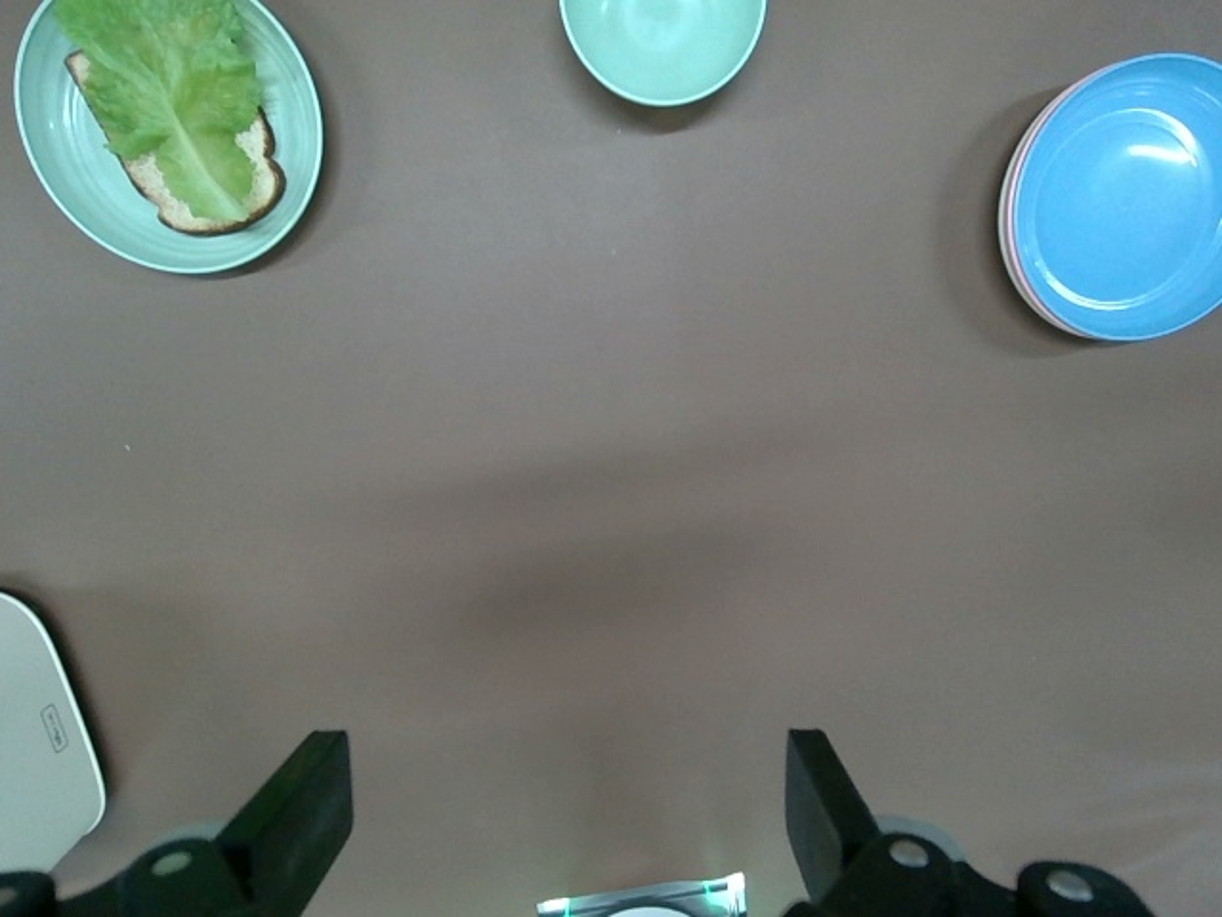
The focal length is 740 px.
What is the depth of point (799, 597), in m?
0.626
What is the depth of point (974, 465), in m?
0.608
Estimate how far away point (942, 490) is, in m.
0.612
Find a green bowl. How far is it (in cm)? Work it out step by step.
Location: (659, 52)
Edge pixels: (577, 53), (749, 53)
Size in the image = 749 - 577 = 172 px
Physical size: about 11.4 cm
Depth = focal length * physical size / size in the image = 740 * 11.4 / 172 = 49.0 cm
